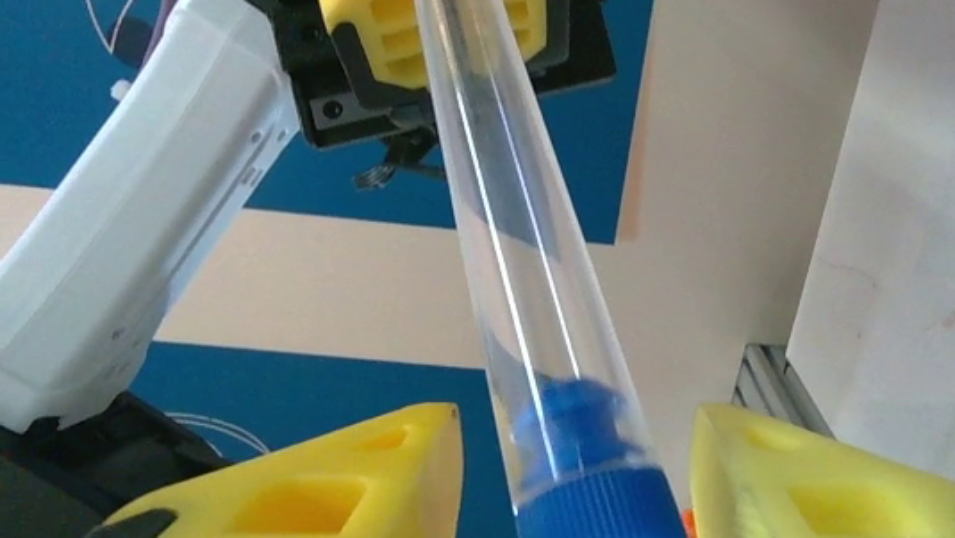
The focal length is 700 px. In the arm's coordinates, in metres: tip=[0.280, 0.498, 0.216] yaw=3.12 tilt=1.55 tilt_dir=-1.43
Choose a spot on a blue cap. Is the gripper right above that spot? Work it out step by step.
Blue cap: pixel (604, 537)
Spot straight below the gripper: right of the image
Offset right in the image ≈ 0.022 m (measured parallel to the ground, though from here the point appears left of the landing spot)
Offset up in the image ≈ -0.025 m
Image right, in the arm's axes = (cos(yaw), sin(yaw)) = (cos(3.12), sin(3.12)) = (-1.000, 0.022)
Image up, in the arm's axes = (-sin(yaw), cos(yaw)) = (-0.022, -1.000)
Move = offset right × image right + offset up × image up = 0.022 × (-1.000, 0.022) + (-0.025) × (-0.022, -1.000) = (-0.021, 0.025) m
Goal = tip + move = (0.280, 0.498) + (-0.021, 0.025) = (0.259, 0.523) m
Distance to move = √((-0.021)² + 0.025²) = 0.033 m
Lined up (within 0.02 m)? 0.033 ≥ 0.02, so no
